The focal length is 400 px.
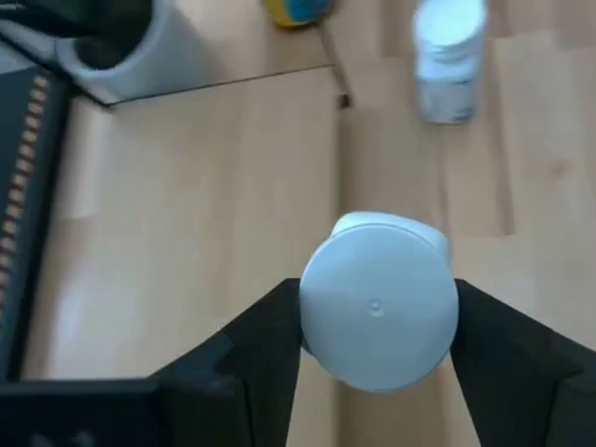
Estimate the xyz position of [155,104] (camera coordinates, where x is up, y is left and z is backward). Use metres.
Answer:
(0.095, 0.112, -0.333)

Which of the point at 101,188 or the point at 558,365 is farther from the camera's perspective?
the point at 101,188

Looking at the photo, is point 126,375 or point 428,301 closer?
point 428,301

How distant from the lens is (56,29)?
30.4cm

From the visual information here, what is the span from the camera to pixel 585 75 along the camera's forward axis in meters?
0.267

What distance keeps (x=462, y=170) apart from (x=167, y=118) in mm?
230

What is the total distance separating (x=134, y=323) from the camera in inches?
11.51

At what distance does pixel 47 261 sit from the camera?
1.290 ft

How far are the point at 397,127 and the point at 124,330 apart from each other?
0.250 meters

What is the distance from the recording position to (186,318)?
279 mm

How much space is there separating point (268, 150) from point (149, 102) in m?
0.118

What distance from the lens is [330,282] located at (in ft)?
0.315

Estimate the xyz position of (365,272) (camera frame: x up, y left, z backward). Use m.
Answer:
(-0.012, -0.016, -0.094)

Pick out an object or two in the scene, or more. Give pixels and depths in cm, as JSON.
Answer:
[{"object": "white-capped bottle", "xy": [378, 316], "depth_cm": 9.4}]

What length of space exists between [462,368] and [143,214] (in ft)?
0.898

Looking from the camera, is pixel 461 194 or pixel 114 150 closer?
pixel 461 194

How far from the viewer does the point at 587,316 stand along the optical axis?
23.3cm

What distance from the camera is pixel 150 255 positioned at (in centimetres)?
30.1
